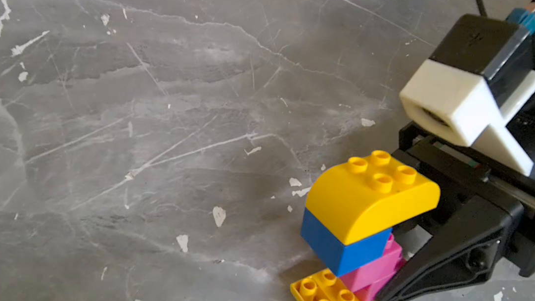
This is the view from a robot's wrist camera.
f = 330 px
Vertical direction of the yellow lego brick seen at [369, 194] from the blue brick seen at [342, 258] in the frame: up
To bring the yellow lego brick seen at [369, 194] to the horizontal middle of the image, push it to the left.
